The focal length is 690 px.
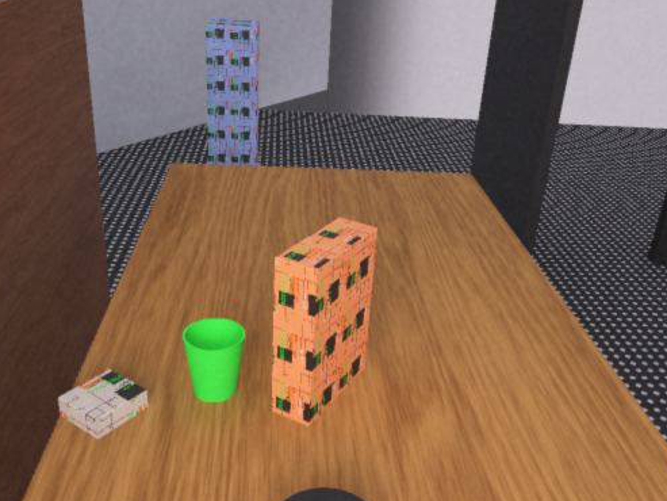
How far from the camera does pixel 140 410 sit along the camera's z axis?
90.9 cm

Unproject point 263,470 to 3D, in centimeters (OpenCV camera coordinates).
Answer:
(-8.4, 26.3, 82.7)

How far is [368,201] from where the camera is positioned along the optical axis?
1.645 m

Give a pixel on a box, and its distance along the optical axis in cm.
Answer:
[103, 402], 87.8 cm

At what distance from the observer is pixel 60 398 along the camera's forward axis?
0.882 m

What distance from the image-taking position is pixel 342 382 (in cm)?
96.4

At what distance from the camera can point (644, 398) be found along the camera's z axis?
2.248 m

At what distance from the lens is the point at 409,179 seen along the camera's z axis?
70.96 inches

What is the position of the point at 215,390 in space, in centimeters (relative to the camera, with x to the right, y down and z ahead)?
(-15.7, 18.7, 92.6)

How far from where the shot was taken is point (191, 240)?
1393 mm

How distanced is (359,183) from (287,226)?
1.109ft

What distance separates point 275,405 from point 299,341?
0.118 m

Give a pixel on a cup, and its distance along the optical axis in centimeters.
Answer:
(215, 364), 90.1 centimeters

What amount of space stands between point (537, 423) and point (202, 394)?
1.498 ft

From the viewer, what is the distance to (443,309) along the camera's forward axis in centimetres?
119.8

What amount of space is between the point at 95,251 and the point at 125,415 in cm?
100.0
